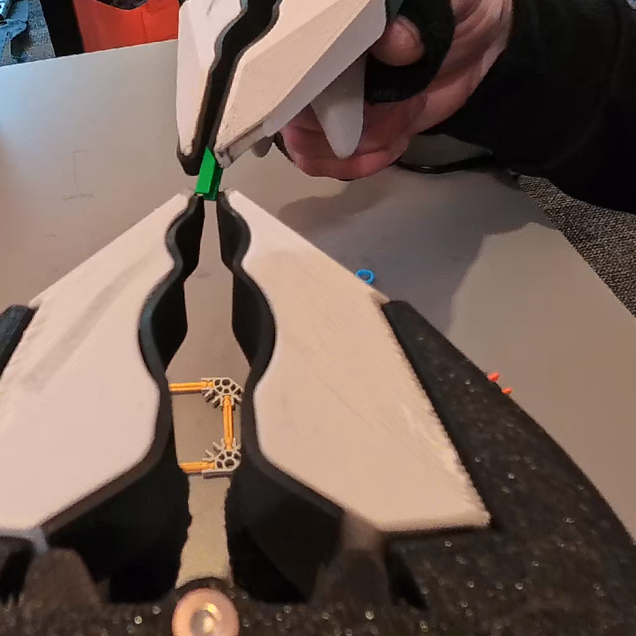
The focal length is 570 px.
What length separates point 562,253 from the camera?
0.327 meters

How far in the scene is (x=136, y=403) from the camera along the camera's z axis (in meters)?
0.076

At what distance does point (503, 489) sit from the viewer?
75mm

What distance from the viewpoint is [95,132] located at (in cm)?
37.2

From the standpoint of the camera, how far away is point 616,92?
0.283 meters

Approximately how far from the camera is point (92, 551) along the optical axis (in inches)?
2.63

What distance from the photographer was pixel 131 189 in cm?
33.8

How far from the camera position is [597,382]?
28.2 cm

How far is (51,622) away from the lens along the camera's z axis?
2.00 inches
